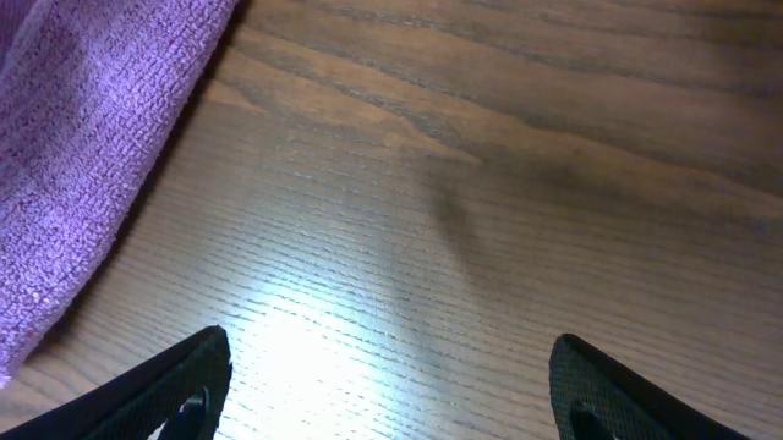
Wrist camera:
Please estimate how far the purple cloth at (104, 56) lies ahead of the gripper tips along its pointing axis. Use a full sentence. Counting only the direction the gripper points, the purple cloth at (104, 56) is ahead of the jaw tips by 0.129 meters.
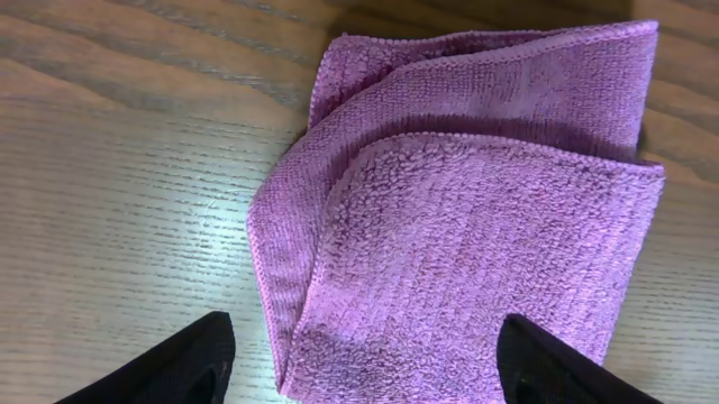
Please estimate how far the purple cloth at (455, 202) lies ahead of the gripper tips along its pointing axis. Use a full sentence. Counting only the direction the gripper points, the purple cloth at (455, 202) is ahead of the jaw tips by 0.055 meters.
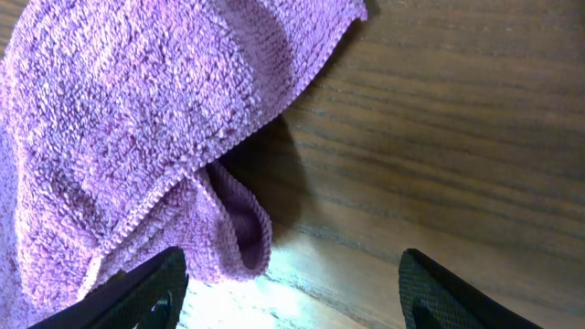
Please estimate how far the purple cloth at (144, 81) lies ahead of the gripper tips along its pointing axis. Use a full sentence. Counting only the direction the gripper points, the purple cloth at (144, 81) is ahead of the jaw tips by 0.034 meters.
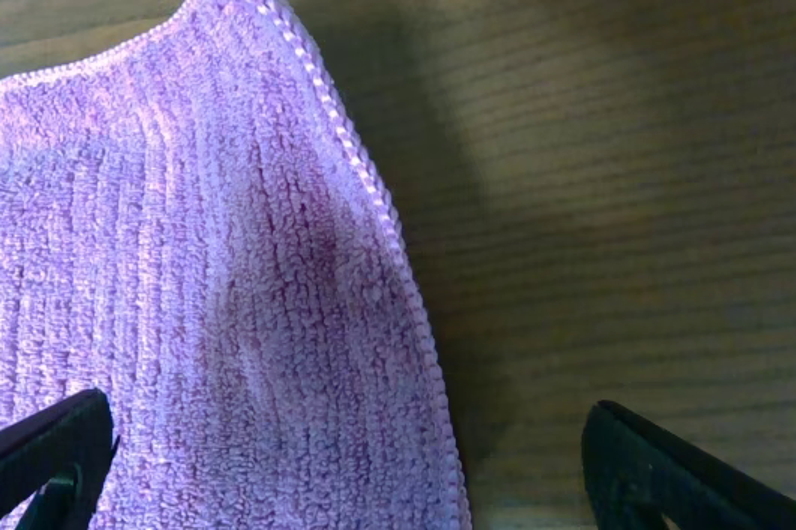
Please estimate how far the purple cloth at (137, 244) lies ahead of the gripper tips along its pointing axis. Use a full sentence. Counting only the direction the gripper points, the purple cloth at (137, 244) is ahead of the jaw tips by 0.052 meters.
